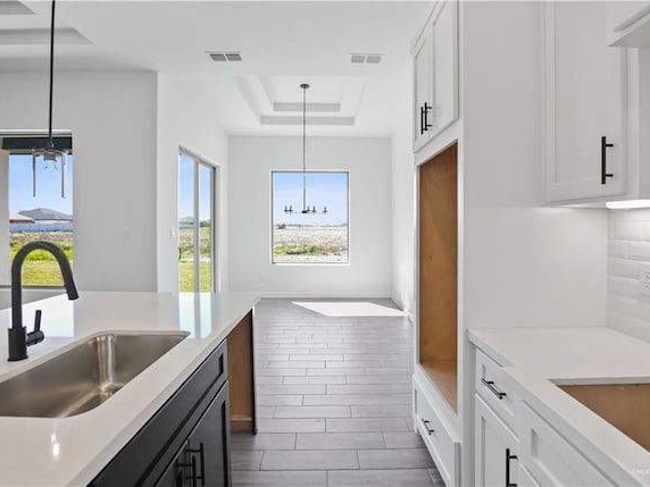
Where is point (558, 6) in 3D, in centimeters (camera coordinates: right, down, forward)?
(85, -87, 163)

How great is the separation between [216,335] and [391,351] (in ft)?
10.2

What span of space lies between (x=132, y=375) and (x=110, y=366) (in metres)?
0.09

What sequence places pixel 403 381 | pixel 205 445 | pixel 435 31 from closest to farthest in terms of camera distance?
pixel 205 445
pixel 435 31
pixel 403 381

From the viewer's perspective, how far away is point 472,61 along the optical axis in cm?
178

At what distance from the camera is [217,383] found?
176 cm

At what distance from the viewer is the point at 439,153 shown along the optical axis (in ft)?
7.48

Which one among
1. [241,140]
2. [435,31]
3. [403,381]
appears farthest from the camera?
[241,140]

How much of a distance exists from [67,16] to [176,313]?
8.29ft

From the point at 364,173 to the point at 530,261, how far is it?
6169 millimetres

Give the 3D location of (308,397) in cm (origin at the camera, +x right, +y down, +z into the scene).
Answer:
(-12, 114, 331)

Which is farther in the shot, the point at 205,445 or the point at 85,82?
the point at 85,82

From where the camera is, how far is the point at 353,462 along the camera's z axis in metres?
2.42

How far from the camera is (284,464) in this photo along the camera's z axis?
2.42 meters

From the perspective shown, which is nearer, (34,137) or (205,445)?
(205,445)

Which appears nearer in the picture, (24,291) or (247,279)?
(24,291)

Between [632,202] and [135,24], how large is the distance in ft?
11.0

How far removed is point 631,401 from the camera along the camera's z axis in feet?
4.20

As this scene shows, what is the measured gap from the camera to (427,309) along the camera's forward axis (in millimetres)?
2613

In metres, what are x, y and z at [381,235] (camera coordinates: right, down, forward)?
(0.99, -0.14, 7.86)

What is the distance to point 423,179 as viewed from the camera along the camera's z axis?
260 cm

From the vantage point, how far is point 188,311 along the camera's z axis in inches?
81.9

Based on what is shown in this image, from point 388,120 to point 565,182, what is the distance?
5.15 meters
